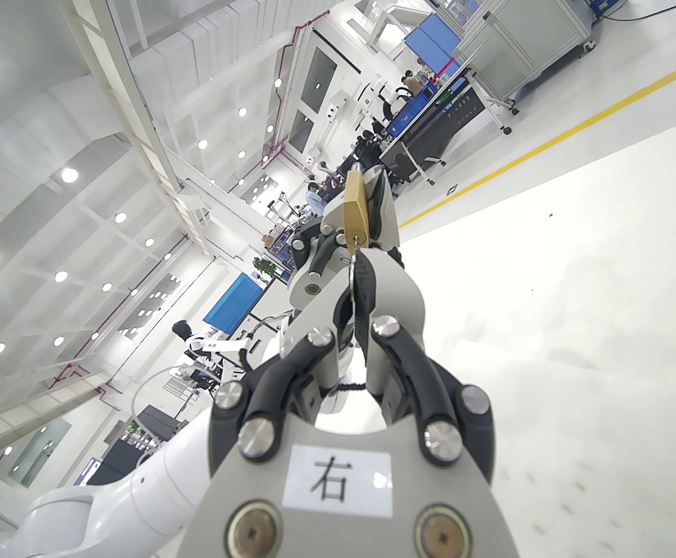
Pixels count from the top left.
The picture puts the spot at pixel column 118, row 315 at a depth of 18.4 feet.
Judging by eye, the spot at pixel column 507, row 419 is 0.7 feet from the camera.
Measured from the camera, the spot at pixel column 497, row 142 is 6.7 feet away.
